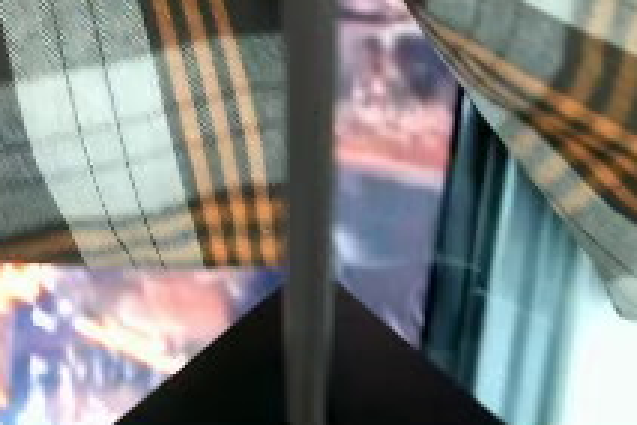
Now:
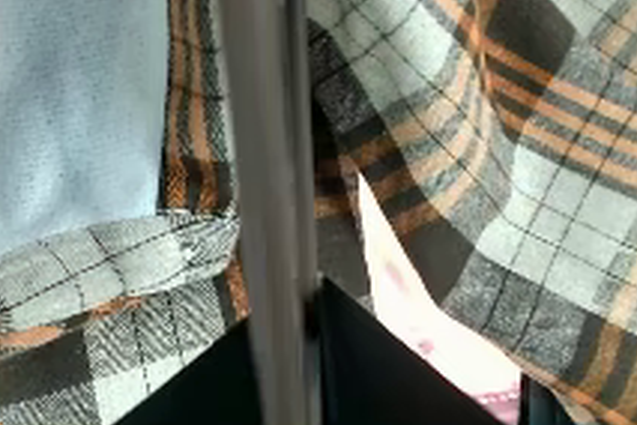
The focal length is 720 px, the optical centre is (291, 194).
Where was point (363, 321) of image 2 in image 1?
on the gripper
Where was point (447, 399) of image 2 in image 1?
on the gripper
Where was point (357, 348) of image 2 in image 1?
on the gripper
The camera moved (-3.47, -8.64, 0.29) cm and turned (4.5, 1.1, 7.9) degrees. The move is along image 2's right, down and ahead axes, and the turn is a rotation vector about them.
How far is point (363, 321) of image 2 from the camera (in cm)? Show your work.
In image 1: it moves with the camera, so can't triangulate
Depth ≈ 14.1 cm
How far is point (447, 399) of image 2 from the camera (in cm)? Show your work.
In image 1: it moves with the camera, so can't triangulate
Depth ≈ 11.4 cm
